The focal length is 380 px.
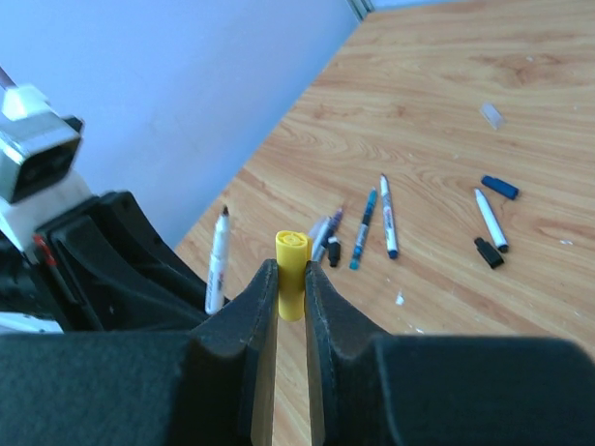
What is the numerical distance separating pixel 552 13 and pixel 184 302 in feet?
1.90

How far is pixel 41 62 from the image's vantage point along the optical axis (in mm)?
593

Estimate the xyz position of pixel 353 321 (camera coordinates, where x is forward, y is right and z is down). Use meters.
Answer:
(0.087, 0.013, 0.023)

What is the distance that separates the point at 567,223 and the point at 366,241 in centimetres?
20.8

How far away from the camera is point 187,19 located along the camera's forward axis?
0.68m

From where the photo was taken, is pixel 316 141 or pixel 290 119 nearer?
pixel 316 141

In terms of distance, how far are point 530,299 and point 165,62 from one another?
68.1cm

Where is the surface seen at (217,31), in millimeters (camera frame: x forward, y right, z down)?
(716, -155, -369)

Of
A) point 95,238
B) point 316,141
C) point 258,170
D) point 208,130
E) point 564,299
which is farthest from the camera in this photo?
point 208,130

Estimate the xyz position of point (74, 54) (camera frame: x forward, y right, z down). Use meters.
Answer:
(0.613, -0.369, -0.279)

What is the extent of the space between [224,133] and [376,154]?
37.8cm

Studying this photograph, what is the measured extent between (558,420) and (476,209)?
411mm

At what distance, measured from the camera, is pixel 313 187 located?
23.44 inches

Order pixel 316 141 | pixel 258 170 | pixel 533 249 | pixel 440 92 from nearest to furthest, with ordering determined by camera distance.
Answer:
pixel 533 249
pixel 440 92
pixel 316 141
pixel 258 170

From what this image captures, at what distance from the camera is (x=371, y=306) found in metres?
0.41

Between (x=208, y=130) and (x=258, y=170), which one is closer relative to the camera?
(x=258, y=170)

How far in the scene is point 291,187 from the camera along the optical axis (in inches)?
24.91

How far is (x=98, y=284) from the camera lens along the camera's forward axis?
22.6 centimetres

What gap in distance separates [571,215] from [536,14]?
0.33m

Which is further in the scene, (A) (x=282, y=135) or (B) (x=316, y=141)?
(A) (x=282, y=135)

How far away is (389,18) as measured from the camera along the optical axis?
74.6 cm

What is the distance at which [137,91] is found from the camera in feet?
2.24

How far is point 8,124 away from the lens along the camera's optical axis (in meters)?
0.19
